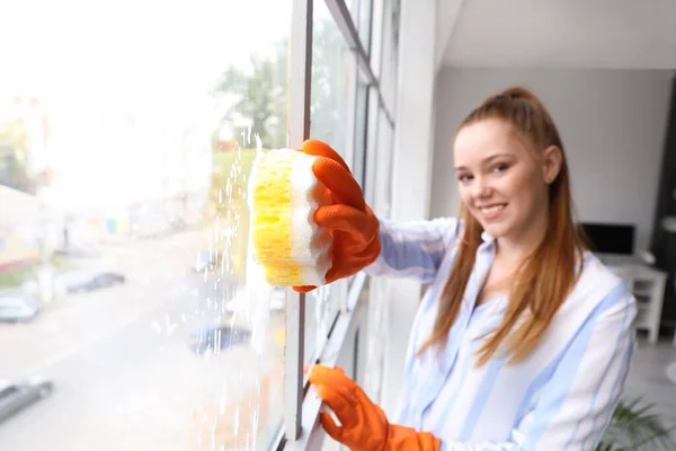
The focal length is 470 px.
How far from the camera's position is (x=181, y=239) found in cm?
29

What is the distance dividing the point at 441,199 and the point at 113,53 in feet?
13.1

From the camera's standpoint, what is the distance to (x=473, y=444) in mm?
721

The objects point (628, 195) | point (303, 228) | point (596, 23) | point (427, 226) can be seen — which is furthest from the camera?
point (628, 195)

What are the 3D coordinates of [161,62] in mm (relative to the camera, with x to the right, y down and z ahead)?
(-90, -83, 242)

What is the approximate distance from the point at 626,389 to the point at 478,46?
98.6 inches

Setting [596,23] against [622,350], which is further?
[596,23]

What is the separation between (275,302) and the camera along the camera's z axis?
0.53 metres

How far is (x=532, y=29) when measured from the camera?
9.52 ft

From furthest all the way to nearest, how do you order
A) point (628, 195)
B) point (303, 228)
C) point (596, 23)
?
1. point (628, 195)
2. point (596, 23)
3. point (303, 228)

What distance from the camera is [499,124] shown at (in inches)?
30.8

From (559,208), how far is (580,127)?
3664 mm

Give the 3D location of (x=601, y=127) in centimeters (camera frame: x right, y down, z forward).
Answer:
(221, -82, 398)

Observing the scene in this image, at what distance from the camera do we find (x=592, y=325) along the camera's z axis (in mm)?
701

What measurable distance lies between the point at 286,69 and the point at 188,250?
27 centimetres

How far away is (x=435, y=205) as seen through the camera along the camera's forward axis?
415 cm

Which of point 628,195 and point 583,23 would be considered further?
point 628,195

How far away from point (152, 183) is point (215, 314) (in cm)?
14

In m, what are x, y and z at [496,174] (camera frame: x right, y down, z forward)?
(0.26, -0.08, 0.78)

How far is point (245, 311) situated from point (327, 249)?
9 centimetres

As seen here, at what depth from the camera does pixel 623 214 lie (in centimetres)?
409

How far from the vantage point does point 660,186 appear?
12.8 feet

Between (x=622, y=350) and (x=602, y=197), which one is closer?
(x=622, y=350)
